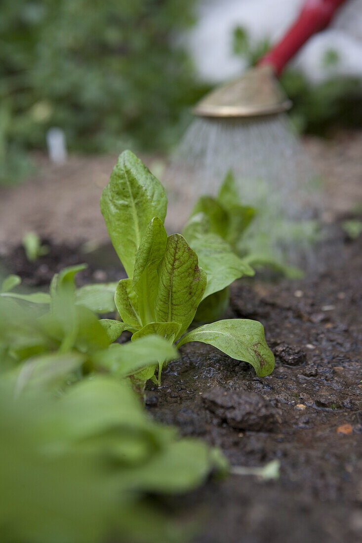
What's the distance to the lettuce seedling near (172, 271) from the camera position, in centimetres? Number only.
34.3
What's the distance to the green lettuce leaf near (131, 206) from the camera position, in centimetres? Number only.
37.4
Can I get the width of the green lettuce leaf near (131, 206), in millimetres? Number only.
34
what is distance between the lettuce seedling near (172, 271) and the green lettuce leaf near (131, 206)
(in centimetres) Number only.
5.1
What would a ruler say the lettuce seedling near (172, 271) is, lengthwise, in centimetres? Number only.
12.5
